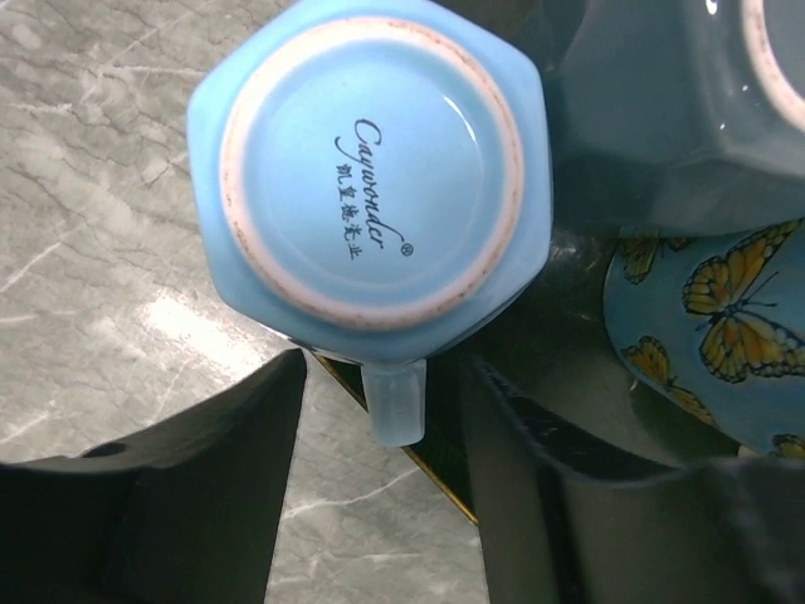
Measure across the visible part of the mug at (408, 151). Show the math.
Real size ≈ 6.0 cm
Opposite edges: (257, 320), (506, 43)
Size in pixels = sqrt((506 - 257)^2 + (320 - 43)^2) = 372 px
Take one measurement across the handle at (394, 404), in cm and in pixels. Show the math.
Real size ≈ 1.5 cm
Opposite edges: (367, 407), (424, 402)
Size in pixels = sqrt((424 - 367)^2 + (407 - 402)^2) = 57 px
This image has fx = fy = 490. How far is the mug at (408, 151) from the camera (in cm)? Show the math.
Distance from the camera = focal length * real size / size in pixels = 490 * 6.0 / 372 = 7.9 cm
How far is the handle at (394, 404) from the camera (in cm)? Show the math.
Distance from the camera = focal length * real size / size in pixels = 490 * 1.5 / 57 = 12.9 cm
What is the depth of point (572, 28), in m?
0.101
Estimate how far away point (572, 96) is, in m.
0.102
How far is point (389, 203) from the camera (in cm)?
7.6
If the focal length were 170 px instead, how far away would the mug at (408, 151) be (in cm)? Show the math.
Distance from the camera = focal length * real size / size in pixels = 170 * 6.0 / 372 = 2.7 cm
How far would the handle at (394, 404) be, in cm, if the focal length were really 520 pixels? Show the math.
Distance from the camera = focal length * real size / size in pixels = 520 * 1.5 / 57 = 13.7 cm
